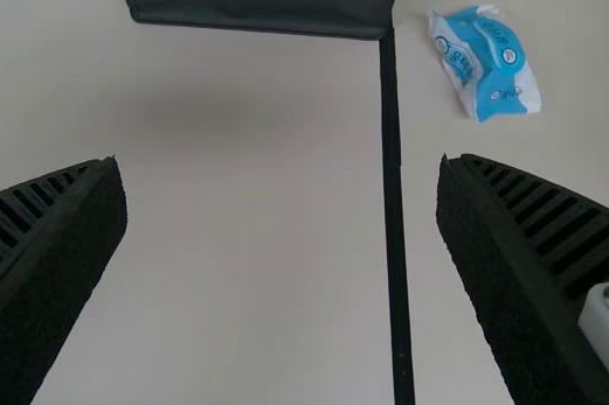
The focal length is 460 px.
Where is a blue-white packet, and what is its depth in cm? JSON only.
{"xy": [485, 64], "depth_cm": 46.4}
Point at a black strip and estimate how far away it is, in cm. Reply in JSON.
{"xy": [389, 96], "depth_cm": 50.6}
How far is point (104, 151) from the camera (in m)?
0.453
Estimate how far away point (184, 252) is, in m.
0.417
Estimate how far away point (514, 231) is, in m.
0.084
